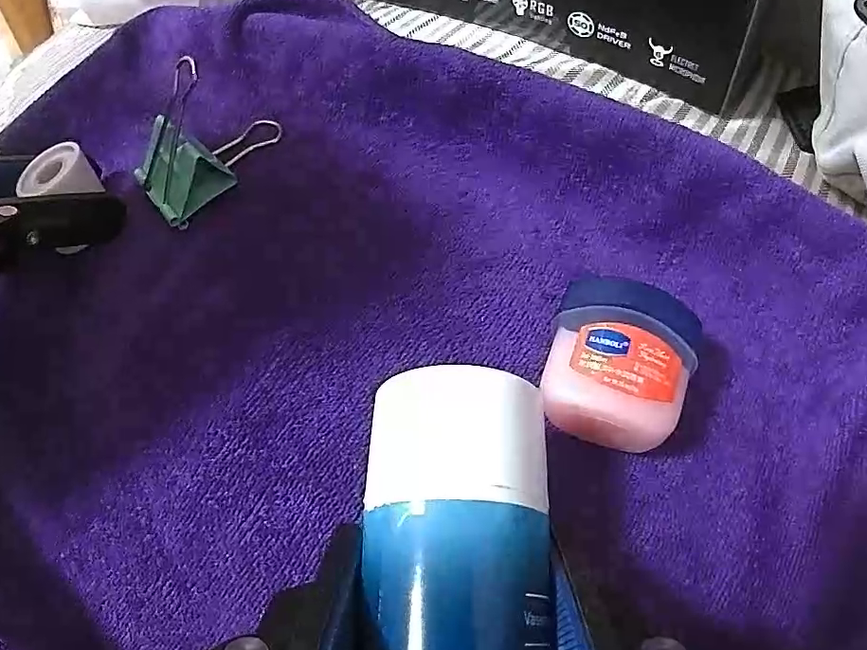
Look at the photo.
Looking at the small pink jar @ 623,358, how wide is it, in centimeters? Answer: I'd estimate 3 centimeters.
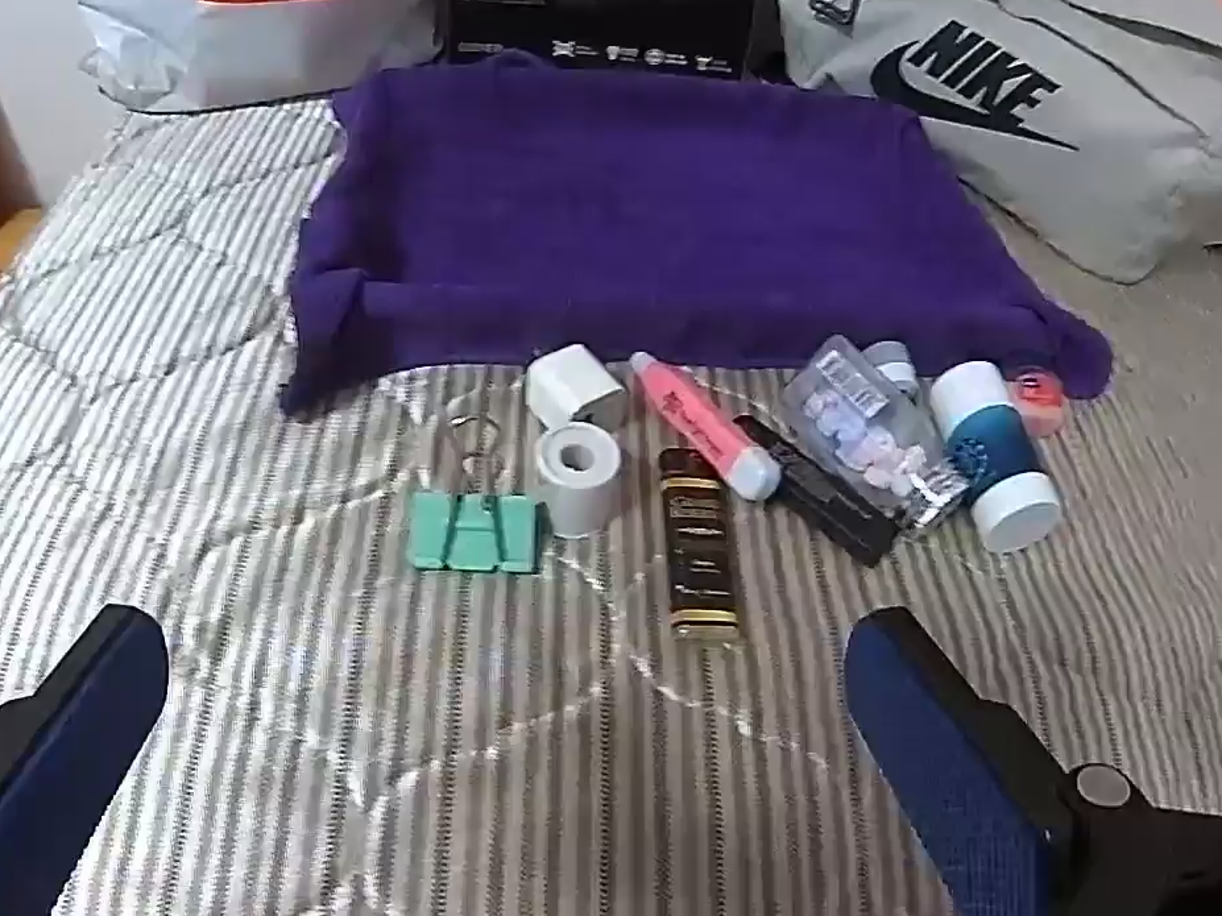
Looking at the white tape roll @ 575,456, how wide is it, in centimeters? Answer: I'd estimate 3 centimeters.
